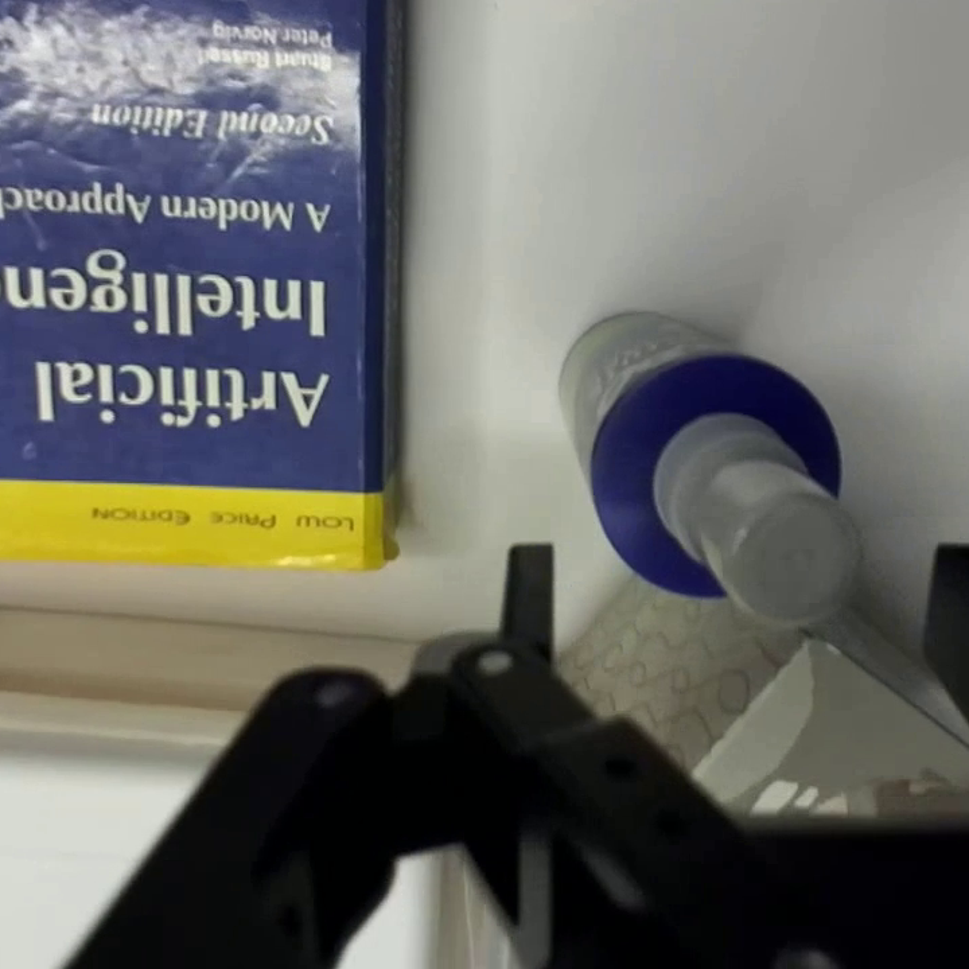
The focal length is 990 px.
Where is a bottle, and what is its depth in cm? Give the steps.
Pixel: (703, 435)
Edge pixels: (597, 508), (832, 430)
Size in pixels = sqrt((832 - 597)**2 + (508 - 430)**2) = 248 px
Physical size ~ 4.8 cm
Depth = focal length * physical size / size in pixels = 990 * 4.8 / 248 = 19.2 cm
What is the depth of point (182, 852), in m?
0.090
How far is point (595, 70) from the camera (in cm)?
30.3
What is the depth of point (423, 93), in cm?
30.1
